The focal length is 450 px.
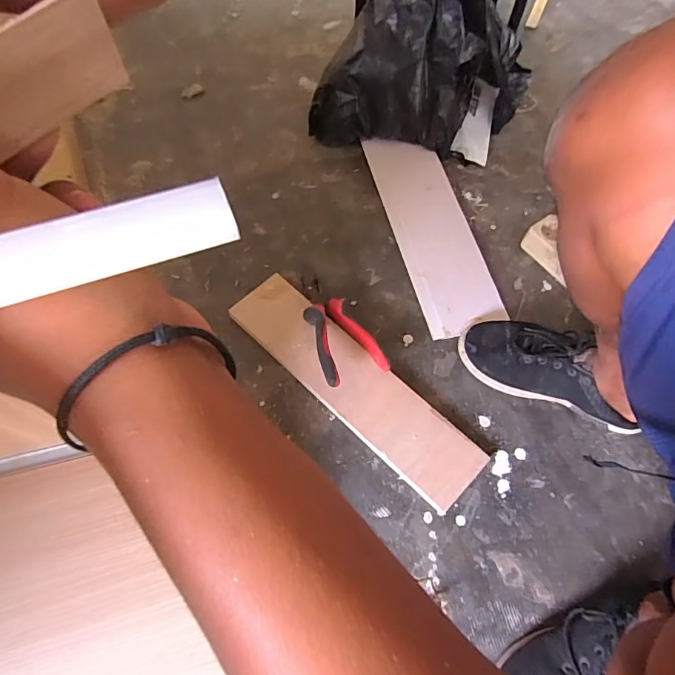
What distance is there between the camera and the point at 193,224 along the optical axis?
96mm

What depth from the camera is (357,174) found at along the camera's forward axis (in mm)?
806

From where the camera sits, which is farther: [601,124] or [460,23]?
[460,23]

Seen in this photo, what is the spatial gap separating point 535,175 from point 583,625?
2.277 feet

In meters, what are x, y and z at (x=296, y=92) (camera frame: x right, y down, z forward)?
(-0.078, -0.467, 0.924)

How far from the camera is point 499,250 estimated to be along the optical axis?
742 millimetres

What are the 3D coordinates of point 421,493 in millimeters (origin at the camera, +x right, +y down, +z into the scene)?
(105, 195, 545)

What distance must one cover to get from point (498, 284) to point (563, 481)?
0.308 m

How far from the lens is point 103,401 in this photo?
11.7 cm

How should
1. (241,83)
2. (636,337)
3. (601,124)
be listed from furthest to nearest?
1. (241,83)
2. (636,337)
3. (601,124)

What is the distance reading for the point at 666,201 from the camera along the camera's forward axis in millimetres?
270

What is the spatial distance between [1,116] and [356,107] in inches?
27.61

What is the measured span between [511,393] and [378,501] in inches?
9.34

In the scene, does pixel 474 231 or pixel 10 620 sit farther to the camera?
pixel 474 231

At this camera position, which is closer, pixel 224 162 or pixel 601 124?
pixel 601 124

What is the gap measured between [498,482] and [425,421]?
0.121 metres

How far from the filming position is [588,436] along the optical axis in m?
0.591

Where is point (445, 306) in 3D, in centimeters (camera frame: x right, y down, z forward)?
(16.2, -4.4, 67.8)

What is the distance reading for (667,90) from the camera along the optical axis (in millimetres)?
250

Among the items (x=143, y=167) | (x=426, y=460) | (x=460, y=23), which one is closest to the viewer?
(x=426, y=460)

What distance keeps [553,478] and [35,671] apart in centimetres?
58.9

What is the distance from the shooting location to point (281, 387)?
0.616 metres

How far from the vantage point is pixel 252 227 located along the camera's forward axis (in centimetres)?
75.7
